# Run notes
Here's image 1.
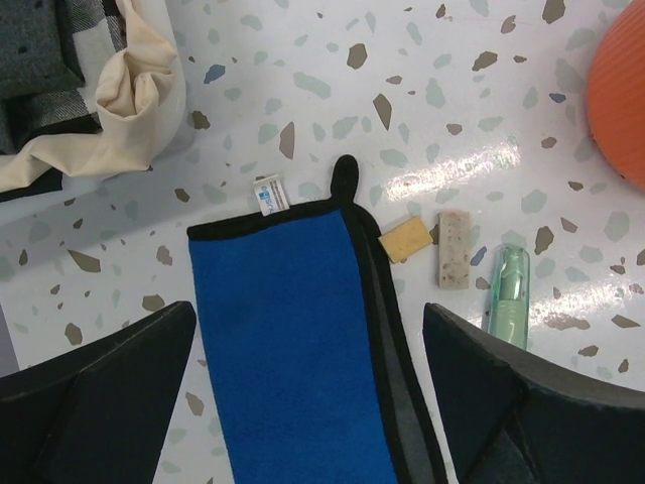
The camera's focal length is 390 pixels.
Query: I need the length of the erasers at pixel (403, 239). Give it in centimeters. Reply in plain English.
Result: Based on the photo, the length of the erasers at pixel (403, 239) is estimated at 3.3 cm.
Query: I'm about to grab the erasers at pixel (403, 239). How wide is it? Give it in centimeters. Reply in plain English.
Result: The width of the erasers at pixel (403, 239) is 2.2 cm.
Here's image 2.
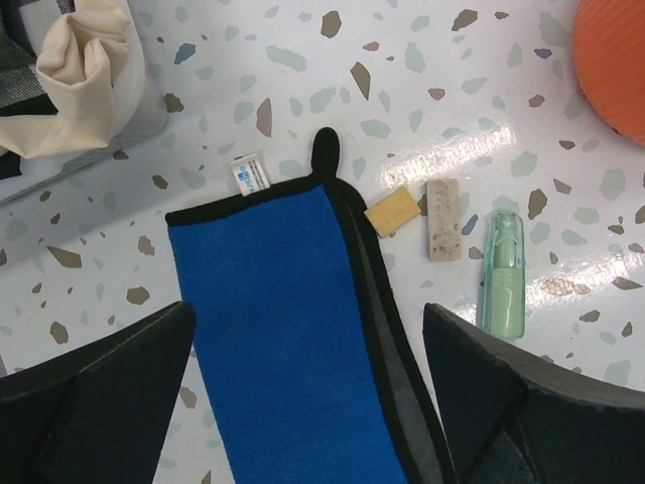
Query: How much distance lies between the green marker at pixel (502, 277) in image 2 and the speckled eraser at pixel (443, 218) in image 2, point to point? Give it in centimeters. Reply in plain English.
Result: Going straight from the green marker at pixel (502, 277) in image 2 to the speckled eraser at pixel (443, 218) in image 2 covers 5.5 cm.
